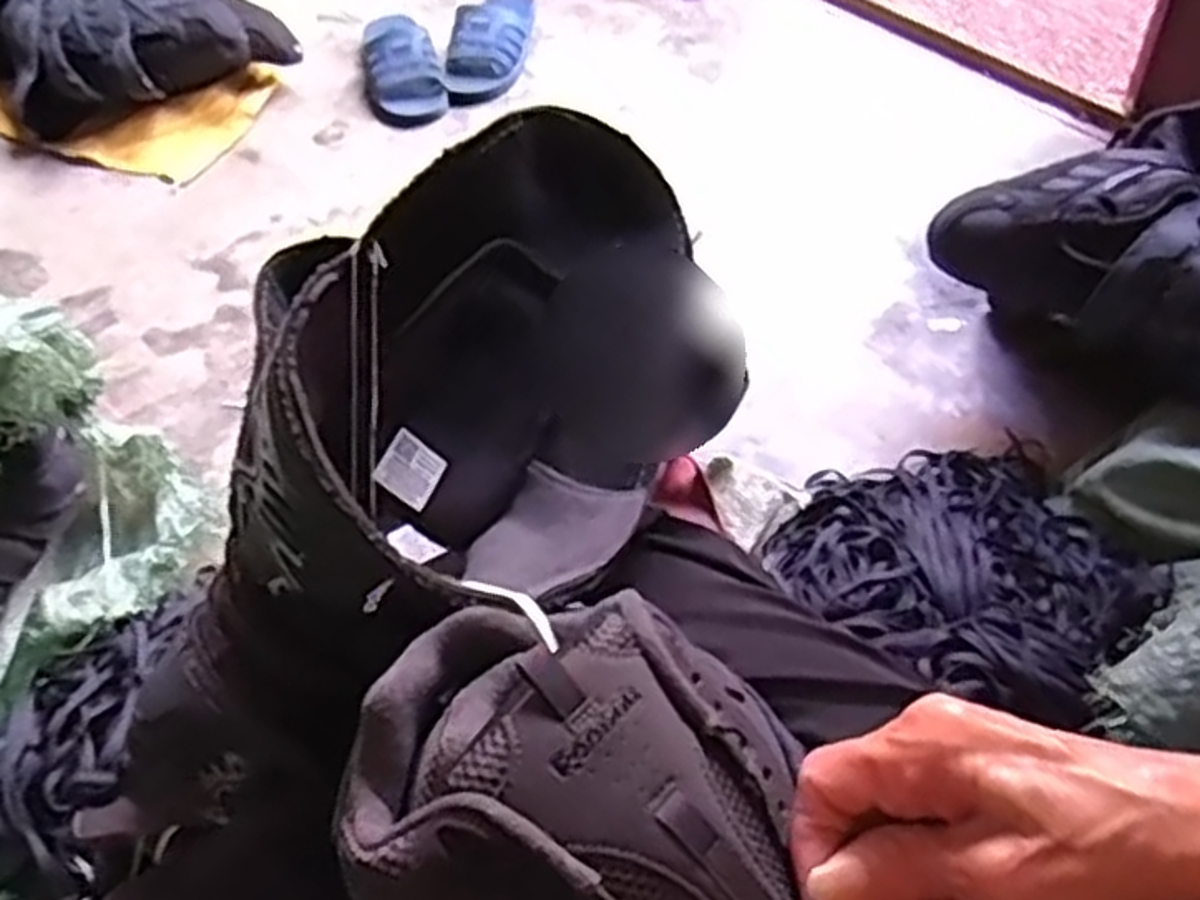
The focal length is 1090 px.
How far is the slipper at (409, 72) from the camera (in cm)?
143.6
